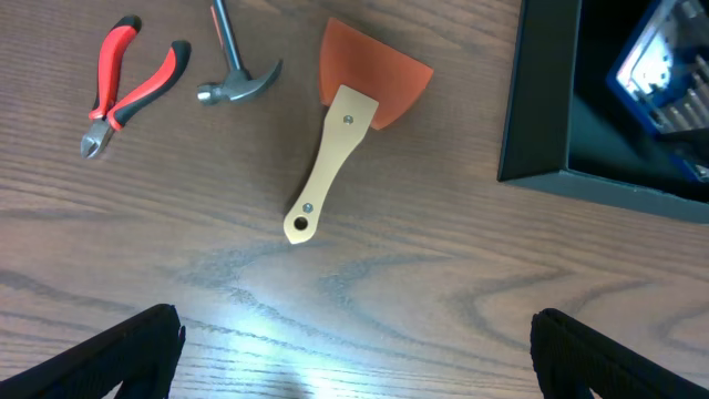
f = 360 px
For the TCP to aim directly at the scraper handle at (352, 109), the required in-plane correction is 0.3 centimetres to the left and 1.2 centimetres up.
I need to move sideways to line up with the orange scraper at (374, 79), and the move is 1.4 centimetres to the right.
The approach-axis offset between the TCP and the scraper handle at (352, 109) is 21.3 centimetres.
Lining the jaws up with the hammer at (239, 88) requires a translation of 8.9 centimetres to the left and 2.8 centimetres up.
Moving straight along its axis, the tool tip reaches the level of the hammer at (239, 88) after 21.2 centimetres.
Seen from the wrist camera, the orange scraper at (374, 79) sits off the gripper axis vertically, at 3.2 centimetres up.
